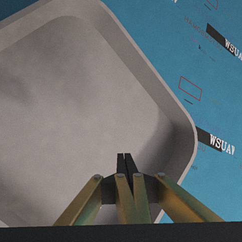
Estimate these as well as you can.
Can you tell how far pixel [40, 102] is from the camera? Tell me briefly. -> In this image, the depth of pixel [40, 102] is roughly 18.8cm.
Depth estimate for the tray near [57, 114], please. Tell me briefly. -> The tray near [57, 114] is at a depth of 19.6cm.
Pixel [183, 4] is how far from the camera? Tell me briefly. -> The image puts pixel [183, 4] at a depth of 32.8cm.
Pixel [148, 170] and pixel [200, 167]: which of them is farther from the lens? Answer in a sentence. -> Comparing how far pixel [148, 170] and pixel [200, 167] are from the camera, the farther is pixel [200, 167].
Pixel [220, 95] closer than pixel [7, 174]? -> no
Please determine how far apart the tray near [57, 114] and pixel [47, 112] are. Answer in a sentence. -> Measured in 3D, the distance from the tray near [57, 114] to pixel [47, 112] is 1.1cm.
What is the depth value of pixel [47, 112]? Tell me briefly. -> The depth of pixel [47, 112] is 19.1cm.
I'm wondering how far pixel [183, 4] is from pixel [7, 174]. Tell me briefly. -> The estimated distance from pixel [183, 4] to pixel [7, 174] is 38.4cm.
